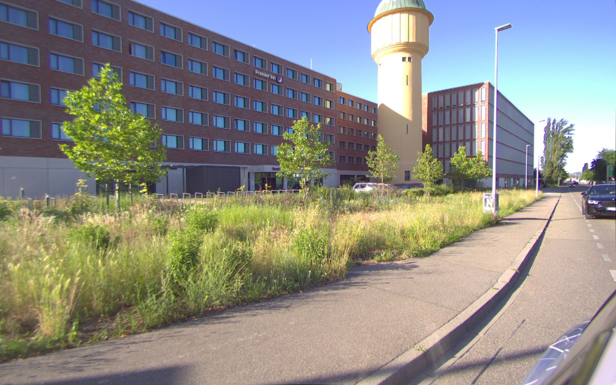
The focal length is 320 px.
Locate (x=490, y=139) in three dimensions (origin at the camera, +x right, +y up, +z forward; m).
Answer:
(37.04, 9.51, 63.17)

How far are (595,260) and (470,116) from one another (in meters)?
66.2

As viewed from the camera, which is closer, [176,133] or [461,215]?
[461,215]

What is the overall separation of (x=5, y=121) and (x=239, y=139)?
2321cm

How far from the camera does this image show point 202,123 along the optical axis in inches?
1547

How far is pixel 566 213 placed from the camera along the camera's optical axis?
18.2 meters

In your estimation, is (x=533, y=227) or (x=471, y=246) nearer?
(x=471, y=246)

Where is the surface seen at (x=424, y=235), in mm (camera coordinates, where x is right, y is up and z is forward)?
(3302, -1241, 8703)

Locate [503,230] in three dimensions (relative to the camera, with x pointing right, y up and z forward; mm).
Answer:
(6836, -1383, 10916)

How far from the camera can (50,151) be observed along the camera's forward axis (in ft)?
92.7

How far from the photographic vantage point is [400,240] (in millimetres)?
8092

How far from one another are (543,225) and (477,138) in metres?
58.1

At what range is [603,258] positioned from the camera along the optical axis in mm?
7000

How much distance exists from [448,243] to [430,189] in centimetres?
2653

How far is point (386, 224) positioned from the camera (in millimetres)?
9143

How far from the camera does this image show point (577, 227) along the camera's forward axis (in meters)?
12.5

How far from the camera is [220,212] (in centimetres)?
879

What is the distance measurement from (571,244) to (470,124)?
63.7 metres

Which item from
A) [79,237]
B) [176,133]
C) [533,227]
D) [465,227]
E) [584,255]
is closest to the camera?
[79,237]

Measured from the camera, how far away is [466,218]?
12716mm

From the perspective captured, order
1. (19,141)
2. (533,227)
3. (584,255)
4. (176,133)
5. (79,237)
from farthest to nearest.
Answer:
(176,133) → (19,141) → (533,227) → (584,255) → (79,237)

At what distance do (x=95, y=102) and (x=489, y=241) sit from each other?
13.3 metres

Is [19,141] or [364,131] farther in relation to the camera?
[364,131]
